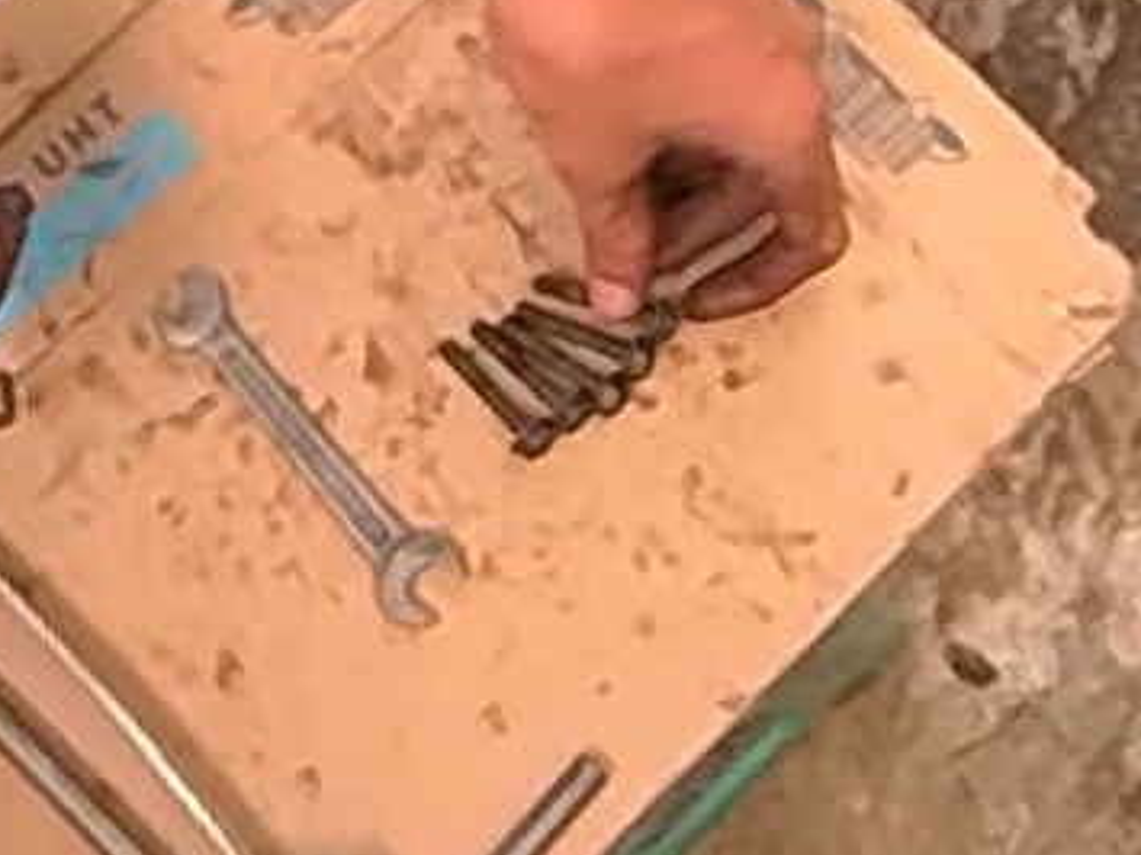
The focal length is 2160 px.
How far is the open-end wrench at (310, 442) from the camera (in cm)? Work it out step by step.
Edges: (174, 282), (436, 611)
Actual size across the line of sight ≈ 11.5 cm
Size in pixels = √((436 − 174)² + (611 − 282)²) = 421 px
Distance from the camera = focal length × actual size / size in pixels = 2160 × 11.5 / 421 = 59.0 cm
